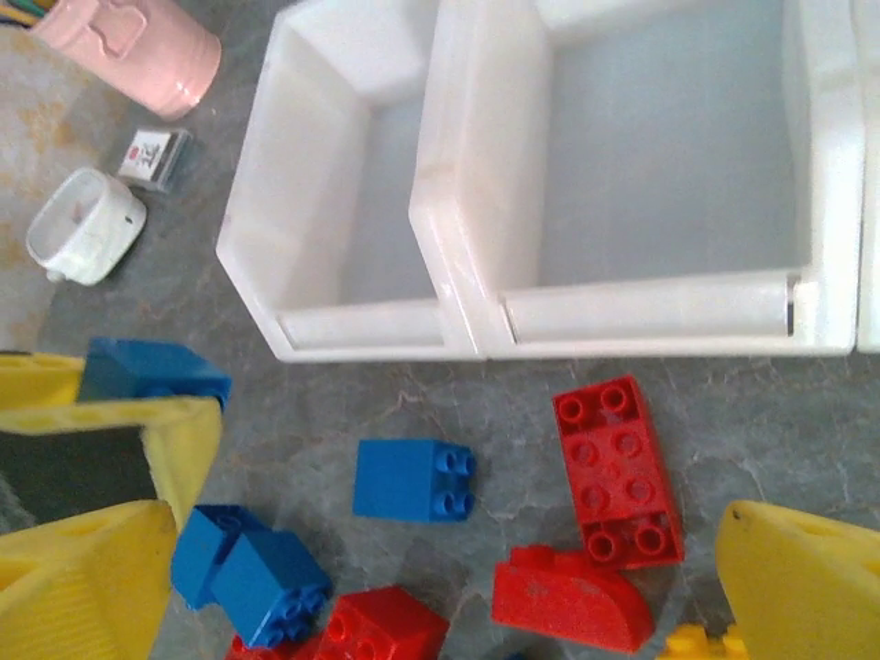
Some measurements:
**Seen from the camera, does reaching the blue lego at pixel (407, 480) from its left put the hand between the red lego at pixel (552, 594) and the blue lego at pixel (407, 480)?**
No.

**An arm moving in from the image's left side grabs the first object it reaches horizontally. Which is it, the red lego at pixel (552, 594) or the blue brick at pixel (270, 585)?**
The blue brick.

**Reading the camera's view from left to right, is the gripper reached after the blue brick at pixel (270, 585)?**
Yes.

